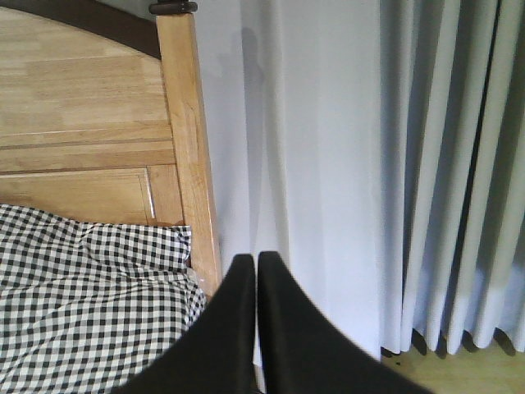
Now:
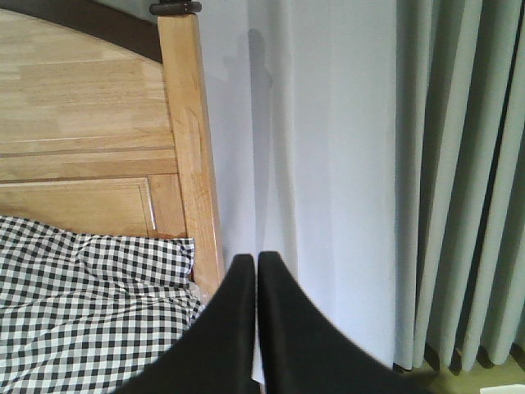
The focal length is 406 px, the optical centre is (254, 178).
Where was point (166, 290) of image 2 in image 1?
[165, 274]
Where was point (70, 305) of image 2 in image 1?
[75, 287]
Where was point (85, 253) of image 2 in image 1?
[88, 239]
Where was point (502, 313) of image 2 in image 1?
[485, 300]
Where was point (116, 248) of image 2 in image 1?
[118, 235]
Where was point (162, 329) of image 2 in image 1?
[161, 308]
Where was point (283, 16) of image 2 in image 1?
[274, 16]
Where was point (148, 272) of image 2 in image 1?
[147, 258]
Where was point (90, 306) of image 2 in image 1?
[94, 288]
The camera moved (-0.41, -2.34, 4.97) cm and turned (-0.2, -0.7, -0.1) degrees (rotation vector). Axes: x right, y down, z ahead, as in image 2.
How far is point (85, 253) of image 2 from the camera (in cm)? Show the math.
In image 1: (88, 239)
Lens distortion: small
Without the rotation = (88, 239) rotated by (0.2, 0.7, 0.1) degrees = (94, 237)
Shift in y = 237 - 253 = -16 px
Pixels from centre = 237 - 178 = 59 px
Depth = (focal length * move down - pixels from centre * move ahead) / shift = (406 * (-2.34) - 59 * 4.97) / (-16) = (-950.04 - 293.23) / (-16) = -1243.27 / (-16) = 77.7 cm
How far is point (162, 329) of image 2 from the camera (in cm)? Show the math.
In image 1: (161, 308)
Lens distortion: small
Without the rotation = (161, 308) rotated by (0.2, 0.7, 0.1) degrees = (166, 306)
Shift in y = 306 - 329 = -23 px
Pixels from centre = 306 - 178 = 128 px
Depth = (focal length * move down - pixels from centre * move ahead) / shift = (406 * (-2.34) - 128 * 4.97) / (-23) = (-950.04 - 636.16) / (-23) = -1586.2 / (-23) = 69.0 cm
